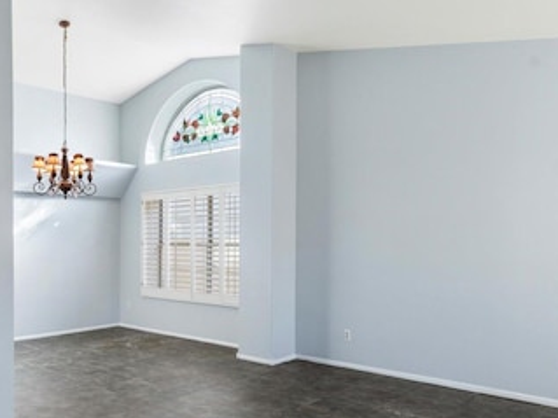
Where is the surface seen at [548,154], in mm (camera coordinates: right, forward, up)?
(2196, 5076, 431)

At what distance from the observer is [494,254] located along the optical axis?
17.2 ft

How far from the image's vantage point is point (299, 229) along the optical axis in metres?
6.28

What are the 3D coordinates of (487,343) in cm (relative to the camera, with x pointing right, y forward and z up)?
(183, 523, -124)

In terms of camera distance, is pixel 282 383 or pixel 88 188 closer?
pixel 282 383

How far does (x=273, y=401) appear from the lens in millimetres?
4569

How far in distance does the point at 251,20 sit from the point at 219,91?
214 cm

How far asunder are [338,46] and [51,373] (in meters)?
4.55

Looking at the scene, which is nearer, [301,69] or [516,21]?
[516,21]

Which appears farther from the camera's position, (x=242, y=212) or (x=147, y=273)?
(x=147, y=273)

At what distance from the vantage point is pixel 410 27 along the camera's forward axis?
525 centimetres

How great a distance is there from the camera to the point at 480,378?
526 centimetres

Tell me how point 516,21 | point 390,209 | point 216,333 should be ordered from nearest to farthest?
point 516,21, point 390,209, point 216,333

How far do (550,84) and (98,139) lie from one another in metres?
5.81

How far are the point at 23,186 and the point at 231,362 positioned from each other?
365 cm

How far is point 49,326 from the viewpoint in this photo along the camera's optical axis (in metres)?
7.09

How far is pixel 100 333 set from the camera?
7429 millimetres

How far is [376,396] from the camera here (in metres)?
4.91

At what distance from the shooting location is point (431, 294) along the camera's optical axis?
5.52 m

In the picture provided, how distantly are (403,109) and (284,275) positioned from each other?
209cm

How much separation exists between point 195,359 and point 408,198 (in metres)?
2.88

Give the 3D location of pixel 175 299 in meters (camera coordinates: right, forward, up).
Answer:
(-1.47, 7.42, -1.29)

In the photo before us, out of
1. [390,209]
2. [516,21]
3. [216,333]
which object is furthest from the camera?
[216,333]
